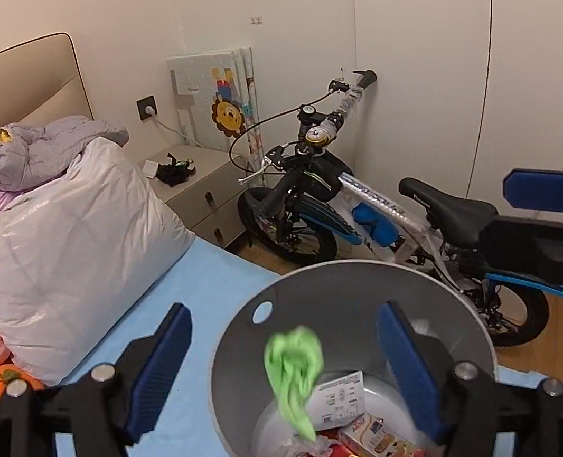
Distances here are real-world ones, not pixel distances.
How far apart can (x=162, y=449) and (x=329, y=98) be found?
849 mm

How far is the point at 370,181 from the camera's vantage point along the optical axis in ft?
3.560

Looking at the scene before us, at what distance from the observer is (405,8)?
693 millimetres

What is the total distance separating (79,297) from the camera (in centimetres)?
49.7

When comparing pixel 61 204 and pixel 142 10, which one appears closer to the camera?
pixel 61 204

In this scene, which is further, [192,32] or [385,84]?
[192,32]

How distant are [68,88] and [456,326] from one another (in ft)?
3.762

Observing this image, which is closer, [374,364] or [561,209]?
[561,209]

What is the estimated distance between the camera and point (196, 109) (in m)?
1.278

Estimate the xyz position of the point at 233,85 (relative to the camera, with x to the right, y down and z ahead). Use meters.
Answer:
(-0.179, -0.526, 1.106)

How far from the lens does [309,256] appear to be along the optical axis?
128.4cm

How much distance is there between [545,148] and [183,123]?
4.628 feet

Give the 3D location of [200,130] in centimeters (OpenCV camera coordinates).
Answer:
(-35.1, -42.8, 133.9)

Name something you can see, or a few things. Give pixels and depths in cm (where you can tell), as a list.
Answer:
- bicycle (335,198): 90.4 cm
- milk carton (380,438): 35.7 cm
- grey bin (483,357): 21.1 cm
- blue bed (197,283): 68.9 cm
- green rag (294,373)

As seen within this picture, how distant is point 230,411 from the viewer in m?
0.254

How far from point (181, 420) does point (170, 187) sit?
830 millimetres

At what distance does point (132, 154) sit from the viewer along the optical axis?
1238 mm

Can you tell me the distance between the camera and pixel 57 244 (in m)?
0.469
